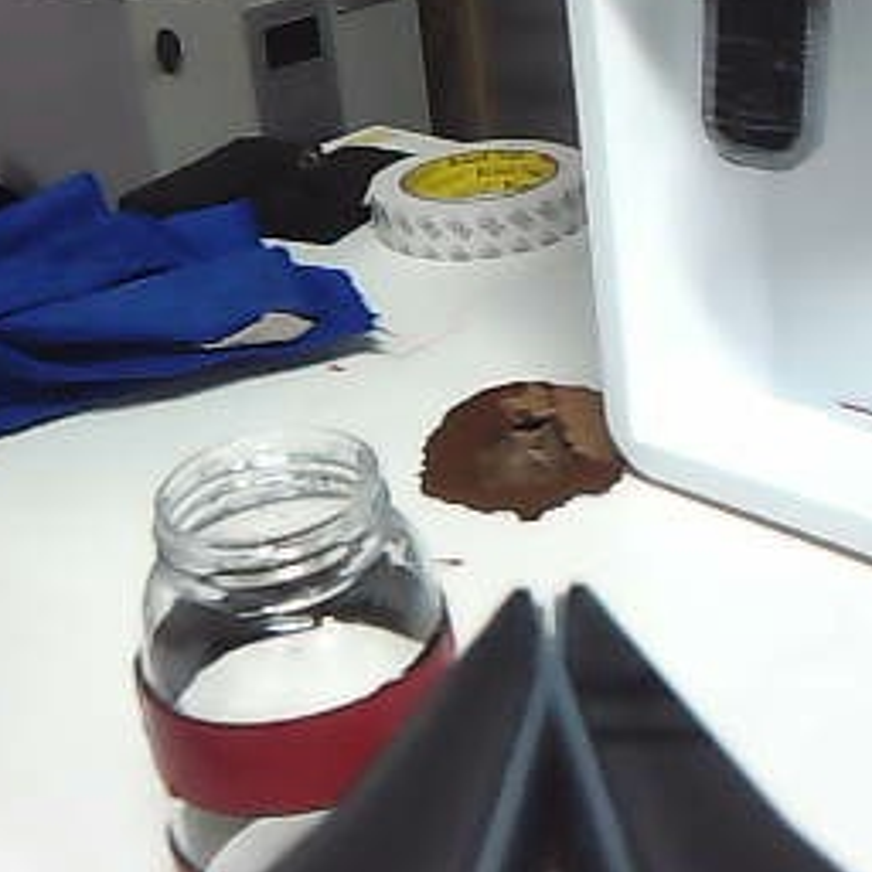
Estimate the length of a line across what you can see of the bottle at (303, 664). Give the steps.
Physical span ~ 5.9 cm
Edge pixels: (139, 699), (449, 634)
Span in the image = sqrt((449 - 139)**2 + (699 - 634)**2) = 317 px
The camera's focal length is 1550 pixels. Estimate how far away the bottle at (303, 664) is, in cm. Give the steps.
Distance from the camera = focal length * physical span / span in the image = 1550 * 5.9 / 317 = 28.8 cm
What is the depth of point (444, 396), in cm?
59.4
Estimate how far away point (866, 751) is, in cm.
38.4
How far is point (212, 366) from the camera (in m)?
0.622
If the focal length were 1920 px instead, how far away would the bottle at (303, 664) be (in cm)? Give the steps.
Distance from the camera = focal length * physical span / span in the image = 1920 * 5.9 / 317 = 35.7 cm
